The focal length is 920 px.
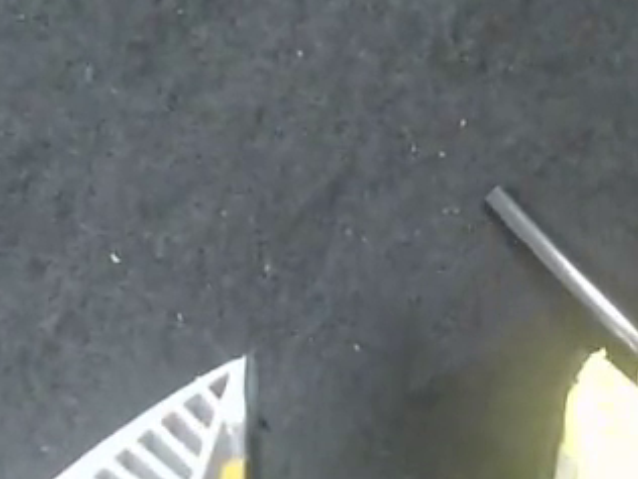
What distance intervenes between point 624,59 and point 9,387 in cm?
12.8

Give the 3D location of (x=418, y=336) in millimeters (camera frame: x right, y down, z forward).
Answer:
(18, 18, 166)

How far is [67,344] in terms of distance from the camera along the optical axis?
16.6cm

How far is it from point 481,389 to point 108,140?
0.082m

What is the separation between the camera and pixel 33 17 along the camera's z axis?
0.568 ft

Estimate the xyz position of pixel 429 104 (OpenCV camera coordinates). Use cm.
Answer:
(2.1, -2.5, 17.1)

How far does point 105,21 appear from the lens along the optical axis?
17.3 cm

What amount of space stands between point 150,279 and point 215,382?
0.148 feet

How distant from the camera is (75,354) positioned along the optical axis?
165 millimetres

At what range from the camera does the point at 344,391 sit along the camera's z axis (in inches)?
6.48

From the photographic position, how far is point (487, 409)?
0.539 ft

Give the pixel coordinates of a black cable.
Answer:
(544, 249)

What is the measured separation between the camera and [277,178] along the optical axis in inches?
6.67

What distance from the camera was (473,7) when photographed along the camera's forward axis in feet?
0.570
